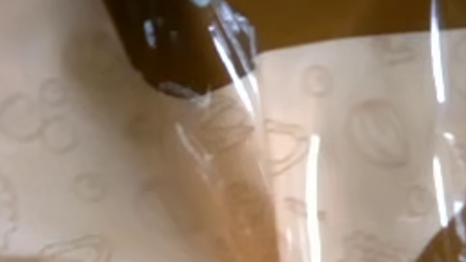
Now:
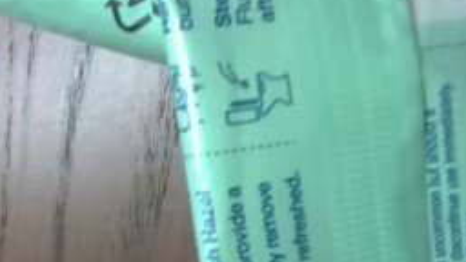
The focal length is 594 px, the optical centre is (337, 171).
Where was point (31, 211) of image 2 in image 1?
out of view
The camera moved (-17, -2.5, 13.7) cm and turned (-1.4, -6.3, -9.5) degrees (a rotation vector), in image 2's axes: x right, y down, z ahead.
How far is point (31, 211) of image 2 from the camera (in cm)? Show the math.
In image 1: out of view, so can't triangulate
Depth by eye ≈ 11.9 cm
